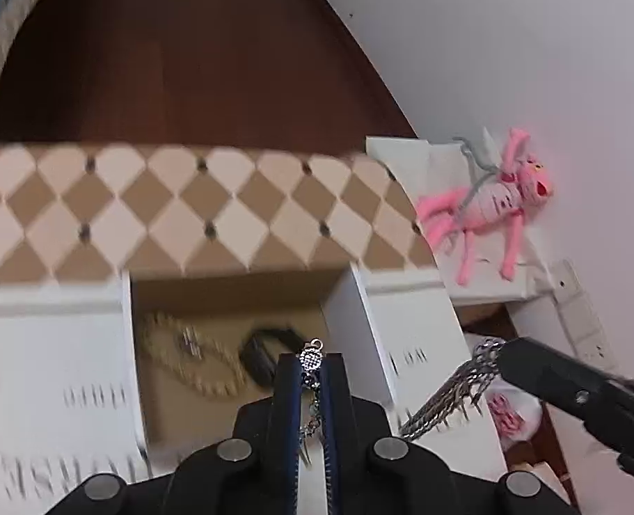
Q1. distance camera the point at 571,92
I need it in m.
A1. 0.76 meters

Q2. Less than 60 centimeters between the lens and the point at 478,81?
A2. nope

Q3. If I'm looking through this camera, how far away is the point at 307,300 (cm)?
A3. 38 centimeters

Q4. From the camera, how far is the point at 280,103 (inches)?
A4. 51 inches

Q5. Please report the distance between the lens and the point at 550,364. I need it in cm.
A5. 14 centimeters

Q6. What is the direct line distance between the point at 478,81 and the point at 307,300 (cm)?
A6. 92 centimeters

